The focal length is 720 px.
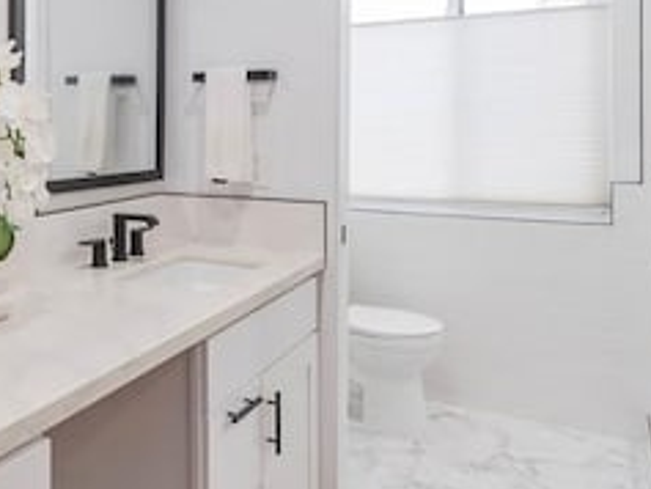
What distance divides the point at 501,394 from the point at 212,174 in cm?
182

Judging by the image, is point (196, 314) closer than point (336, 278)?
Yes

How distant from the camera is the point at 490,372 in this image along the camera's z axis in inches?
137

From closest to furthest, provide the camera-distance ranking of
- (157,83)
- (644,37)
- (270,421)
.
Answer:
(270,421), (157,83), (644,37)

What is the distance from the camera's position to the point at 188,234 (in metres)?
2.38

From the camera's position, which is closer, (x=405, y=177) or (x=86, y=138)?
(x=86, y=138)

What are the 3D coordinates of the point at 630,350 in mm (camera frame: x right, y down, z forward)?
(1138, 373, 3297)

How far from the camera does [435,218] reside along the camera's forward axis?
136 inches

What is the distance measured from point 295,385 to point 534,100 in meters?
1.90

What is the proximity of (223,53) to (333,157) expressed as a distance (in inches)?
19.4

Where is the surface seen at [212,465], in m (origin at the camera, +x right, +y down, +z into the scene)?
(-0.26, 0.46, 1.61)

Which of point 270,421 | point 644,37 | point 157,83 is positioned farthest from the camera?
point 644,37

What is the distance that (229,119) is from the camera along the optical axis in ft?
7.26

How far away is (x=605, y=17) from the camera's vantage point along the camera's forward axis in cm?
322

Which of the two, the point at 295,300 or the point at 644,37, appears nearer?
the point at 295,300

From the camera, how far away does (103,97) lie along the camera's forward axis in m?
2.04

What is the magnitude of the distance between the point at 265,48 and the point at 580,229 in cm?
168

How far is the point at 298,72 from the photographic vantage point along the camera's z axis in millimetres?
2199

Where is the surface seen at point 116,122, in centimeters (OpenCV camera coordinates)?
(-65, -38, 212)

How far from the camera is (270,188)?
229 centimetres

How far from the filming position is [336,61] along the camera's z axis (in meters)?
2.17

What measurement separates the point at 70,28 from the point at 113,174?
473 millimetres

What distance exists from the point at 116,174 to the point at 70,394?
117 centimetres
